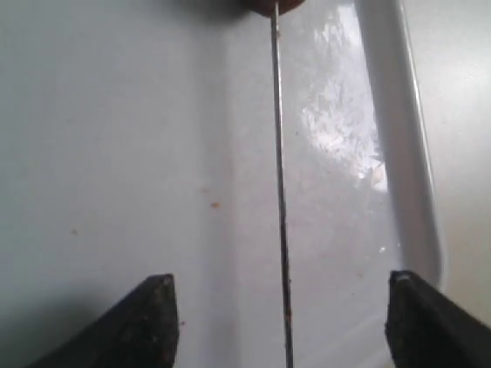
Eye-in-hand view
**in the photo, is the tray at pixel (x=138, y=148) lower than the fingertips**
No.

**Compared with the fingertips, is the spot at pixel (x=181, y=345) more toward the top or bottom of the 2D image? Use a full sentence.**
The spot at pixel (x=181, y=345) is nearer the bottom of the 2D image than the fingertips.

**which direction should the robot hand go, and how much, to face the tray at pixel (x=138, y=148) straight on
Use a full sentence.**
Pointing the fingers straight at the tray calls for a shift of 4.3 cm left and 3.9 cm up.

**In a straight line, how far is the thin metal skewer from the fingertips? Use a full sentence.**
The thin metal skewer lies roughly 3.5 cm from the fingertips.

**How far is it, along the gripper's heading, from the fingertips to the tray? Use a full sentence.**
The remaining forward travel before the fingers are even with the tray is 2.2 cm.

